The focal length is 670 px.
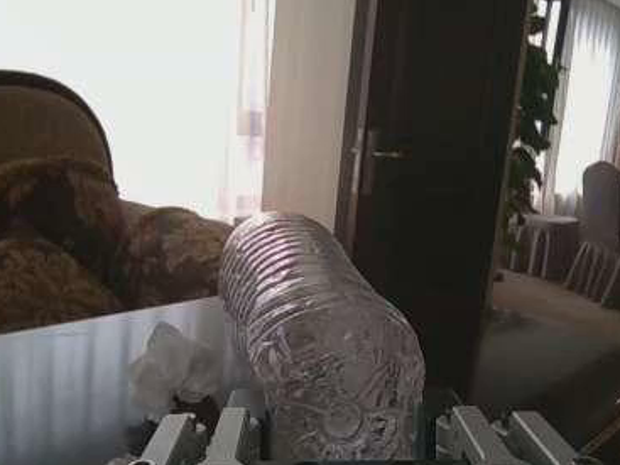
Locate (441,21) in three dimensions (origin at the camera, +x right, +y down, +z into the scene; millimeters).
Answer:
(479, -771, 2443)

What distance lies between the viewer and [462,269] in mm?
2820

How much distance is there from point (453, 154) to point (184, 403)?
227.2 centimetres

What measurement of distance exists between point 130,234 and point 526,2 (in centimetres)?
188.9

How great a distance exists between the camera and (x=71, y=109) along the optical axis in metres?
1.896

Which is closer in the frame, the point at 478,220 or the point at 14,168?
the point at 14,168

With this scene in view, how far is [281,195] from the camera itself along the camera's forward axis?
2.663m

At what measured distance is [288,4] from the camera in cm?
255.9

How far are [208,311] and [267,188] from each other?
1993 millimetres

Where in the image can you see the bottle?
(318, 345)

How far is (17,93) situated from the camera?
5.814 feet

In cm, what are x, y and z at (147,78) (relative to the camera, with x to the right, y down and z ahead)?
(-68.4, -64.6, 280.1)

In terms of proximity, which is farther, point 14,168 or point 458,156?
point 458,156

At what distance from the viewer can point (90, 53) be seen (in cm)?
260.3

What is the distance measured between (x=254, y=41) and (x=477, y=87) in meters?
1.152

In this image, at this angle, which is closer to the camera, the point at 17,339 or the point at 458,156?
the point at 17,339

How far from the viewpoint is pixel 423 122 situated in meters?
2.490

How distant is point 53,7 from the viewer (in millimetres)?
2466
